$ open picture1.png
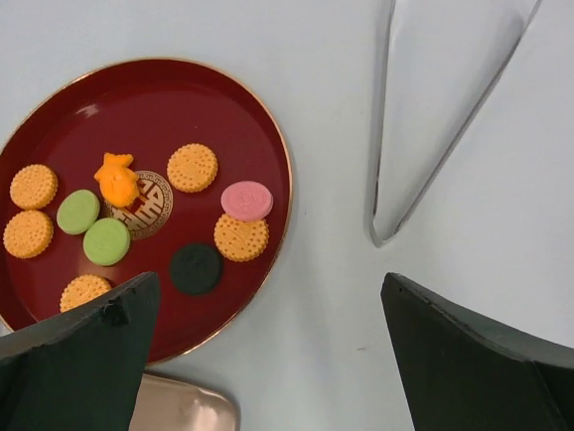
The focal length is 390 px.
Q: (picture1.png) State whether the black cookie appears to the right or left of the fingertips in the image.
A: left
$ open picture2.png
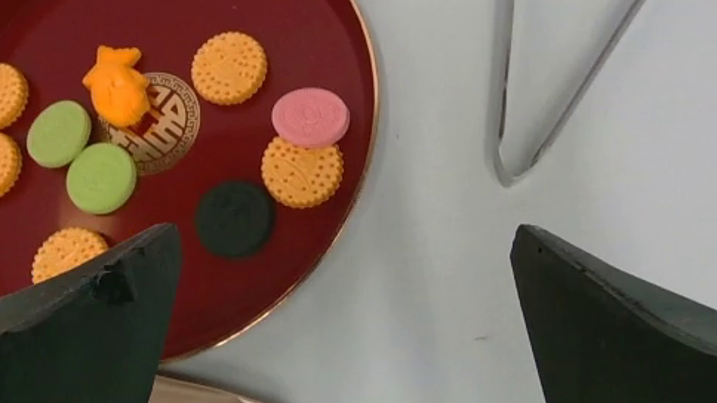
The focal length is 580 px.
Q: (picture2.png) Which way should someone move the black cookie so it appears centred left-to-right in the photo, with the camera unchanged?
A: right
